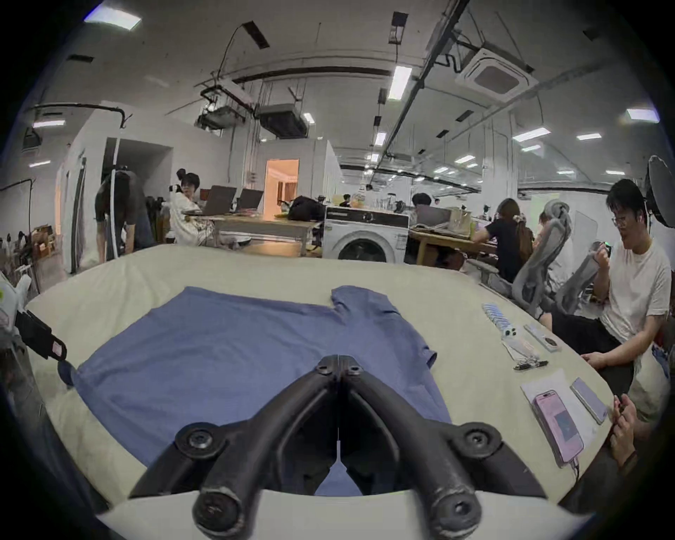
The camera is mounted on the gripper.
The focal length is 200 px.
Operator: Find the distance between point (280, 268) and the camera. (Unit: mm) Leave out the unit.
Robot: 790
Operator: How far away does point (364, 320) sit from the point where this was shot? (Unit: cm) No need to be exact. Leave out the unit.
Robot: 47
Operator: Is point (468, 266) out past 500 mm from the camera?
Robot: Yes
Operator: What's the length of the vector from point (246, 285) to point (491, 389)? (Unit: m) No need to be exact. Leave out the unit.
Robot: 0.68
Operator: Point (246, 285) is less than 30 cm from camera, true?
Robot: No
